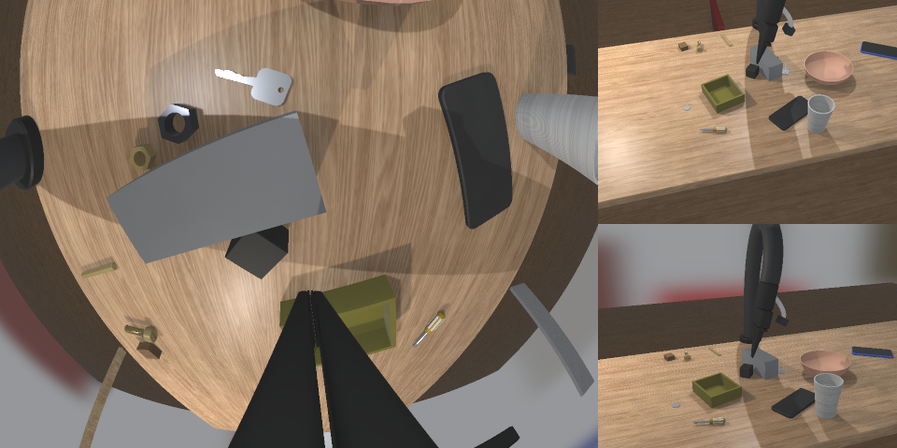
Looking through the camera, the phone at (479, 146) is about 15 centimeters away.
The estimated depth of the tray at (364, 321) from the camera is 25 centimeters.
Relative to the camera, the nut at (168, 123) sits at a depth of 14 centimeters.
The distance from the camera to the key at (262, 84) is 14 centimeters.
Seen from the camera, of the screwdriver at (432, 326) and the block at (221, 191) the further one is the screwdriver.
